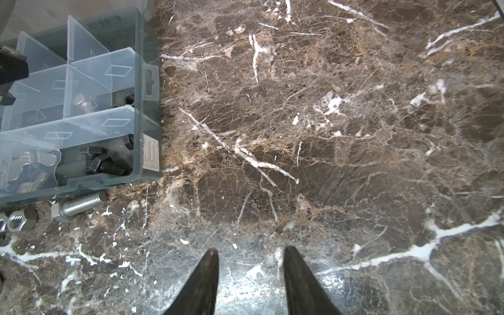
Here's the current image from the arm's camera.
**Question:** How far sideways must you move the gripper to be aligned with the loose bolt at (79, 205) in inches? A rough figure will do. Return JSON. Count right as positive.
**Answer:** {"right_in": -8}

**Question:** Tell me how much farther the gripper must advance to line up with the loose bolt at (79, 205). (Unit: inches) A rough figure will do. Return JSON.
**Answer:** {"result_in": 4}

